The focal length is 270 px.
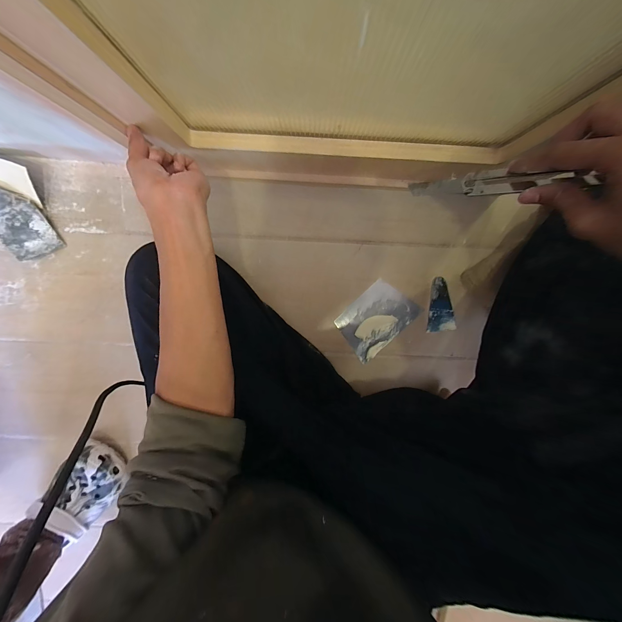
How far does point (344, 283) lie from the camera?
0.472 m

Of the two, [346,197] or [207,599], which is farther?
[346,197]

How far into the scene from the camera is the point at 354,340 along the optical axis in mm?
488

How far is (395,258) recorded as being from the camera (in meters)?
0.461

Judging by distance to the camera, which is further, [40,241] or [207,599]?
[40,241]

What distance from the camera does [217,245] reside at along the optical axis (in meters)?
0.461

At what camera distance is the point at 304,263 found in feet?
1.523

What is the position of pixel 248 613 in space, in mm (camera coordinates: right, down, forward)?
(-49, 236, 208)

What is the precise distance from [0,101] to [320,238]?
39.4cm

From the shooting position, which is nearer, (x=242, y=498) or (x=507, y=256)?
(x=242, y=498)

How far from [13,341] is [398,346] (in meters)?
0.714

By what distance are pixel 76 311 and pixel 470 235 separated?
2.310 ft

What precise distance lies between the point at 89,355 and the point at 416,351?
59.5 centimetres

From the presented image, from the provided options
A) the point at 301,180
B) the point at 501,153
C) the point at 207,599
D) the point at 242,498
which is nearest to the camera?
the point at 207,599

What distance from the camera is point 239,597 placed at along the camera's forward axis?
212 millimetres

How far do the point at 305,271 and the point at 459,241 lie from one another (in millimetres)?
269

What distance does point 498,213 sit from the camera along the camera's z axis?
443 millimetres

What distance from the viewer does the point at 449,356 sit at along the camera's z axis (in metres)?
0.492

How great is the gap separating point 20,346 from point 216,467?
20.57 inches

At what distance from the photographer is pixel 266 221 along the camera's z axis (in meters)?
0.449

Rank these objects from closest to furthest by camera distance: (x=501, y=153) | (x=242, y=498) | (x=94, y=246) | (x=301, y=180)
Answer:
(x=242, y=498) → (x=501, y=153) → (x=301, y=180) → (x=94, y=246)

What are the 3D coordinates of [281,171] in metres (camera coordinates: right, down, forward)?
(-0.046, -0.215, 0.412)

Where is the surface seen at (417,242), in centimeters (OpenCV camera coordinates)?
(18.3, -11.8, 45.9)
